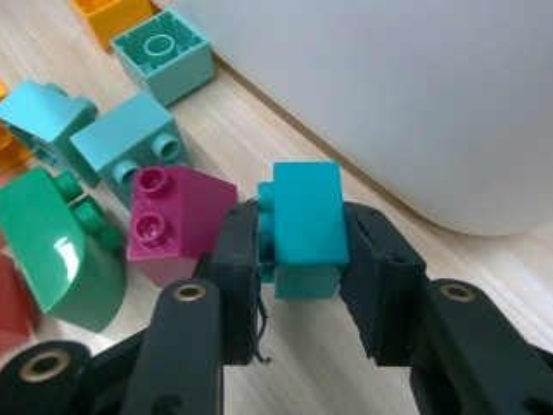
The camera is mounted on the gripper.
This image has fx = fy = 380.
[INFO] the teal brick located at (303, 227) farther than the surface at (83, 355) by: 36 mm
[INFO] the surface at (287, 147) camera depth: 157 mm
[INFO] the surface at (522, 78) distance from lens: 72 mm
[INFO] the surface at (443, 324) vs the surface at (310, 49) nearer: the surface at (443, 324)
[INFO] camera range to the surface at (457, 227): 121 mm
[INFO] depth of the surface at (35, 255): 105 mm
